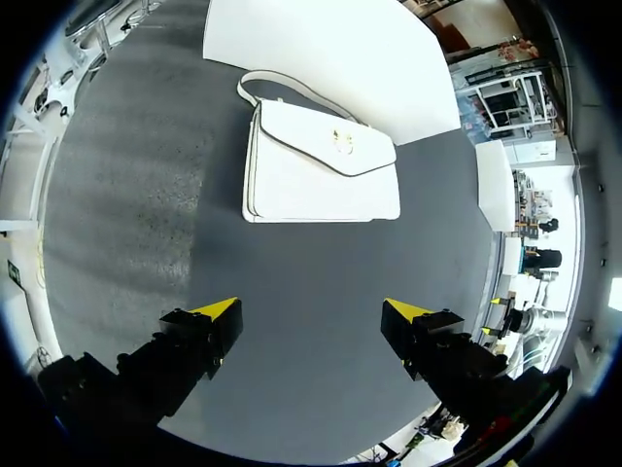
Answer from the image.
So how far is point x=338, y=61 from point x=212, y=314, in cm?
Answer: Roughly 27.5 cm
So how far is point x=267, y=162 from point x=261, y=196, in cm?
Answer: Roughly 3.2 cm
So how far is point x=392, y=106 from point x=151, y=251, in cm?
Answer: Roughly 37.0 cm
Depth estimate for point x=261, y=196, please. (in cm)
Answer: Roughly 17.6 cm
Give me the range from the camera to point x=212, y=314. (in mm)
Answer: Roughly 83 mm
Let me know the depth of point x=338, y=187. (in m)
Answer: Roughly 0.214 m
